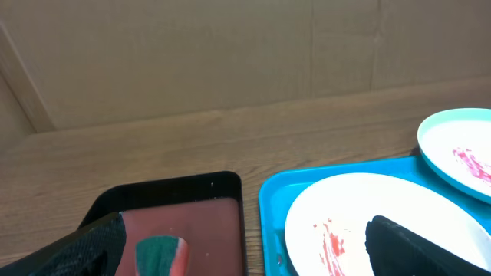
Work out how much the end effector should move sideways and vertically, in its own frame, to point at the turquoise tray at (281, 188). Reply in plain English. You'd move 5.0 centimeters to the right and 14.4 centimeters down.
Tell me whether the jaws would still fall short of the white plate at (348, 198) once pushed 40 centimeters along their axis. no
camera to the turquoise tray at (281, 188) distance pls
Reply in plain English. About 34.9 centimeters.
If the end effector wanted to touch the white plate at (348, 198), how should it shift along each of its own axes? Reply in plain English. Using the gripper's own axes, the move from the fingertips to the white plate at (348, 198) is 12.7 centimeters to the right, 13.0 centimeters down and 17.3 centimeters forward.
